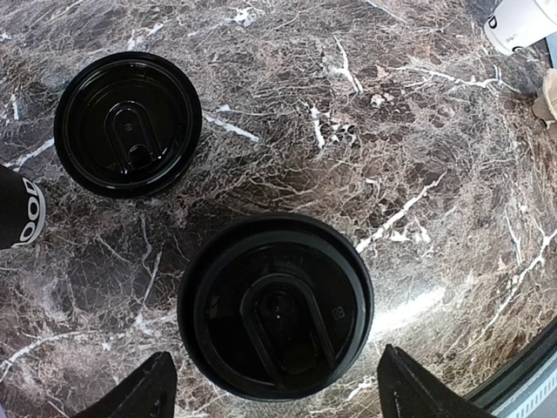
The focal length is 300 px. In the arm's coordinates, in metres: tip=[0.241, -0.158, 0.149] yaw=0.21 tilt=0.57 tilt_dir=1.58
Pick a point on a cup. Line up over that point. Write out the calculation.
Cup: pixel (22, 199)
Where the gripper would land: (271, 351)
Gap right in the image ≈ -0.190 m
Gap up in the image ≈ 0.077 m
Image right, in the arm's axes = (cos(yaw), sin(yaw)) = (cos(0.21), sin(0.21)) = (0.978, 0.208)
Image up, in the arm's axes = (-sin(yaw), cos(yaw)) = (-0.208, 0.978)
Move = gap right × image right + gap up × image up = -0.190 × (0.978, 0.208) + 0.077 × (-0.208, 0.978) = (-0.202, 0.036) m
Goal = tip + move = (0.241, -0.158) + (-0.202, 0.036) = (0.039, -0.122) m
Distance to move = √((-0.202)² + 0.036²) = 0.205 m
Lined up before moving (within 0.02 m)? 0.205 ≥ 0.02, so no
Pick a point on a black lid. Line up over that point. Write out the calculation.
Black lid: pixel (128, 119)
Where the gripper would land: (271, 351)
Gap right in the image ≈ -0.082 m
Gap up in the image ≈ 0.120 m
Image right, in the arm's axes = (cos(yaw), sin(yaw)) = (cos(0.21), sin(0.21)) = (0.978, 0.208)
Image up, in the arm's axes = (-sin(yaw), cos(yaw)) = (-0.208, 0.978)
Move = gap right × image right + gap up × image up = -0.082 × (0.978, 0.208) + 0.120 × (-0.208, 0.978) = (-0.105, 0.100) m
Goal = tip + move = (0.241, -0.158) + (-0.105, 0.100) = (0.136, -0.058) m
Distance to move = √((-0.105)² + 0.100²) = 0.145 m
Lined up before moving (within 0.02 m)? 0.145 ≥ 0.02, so no
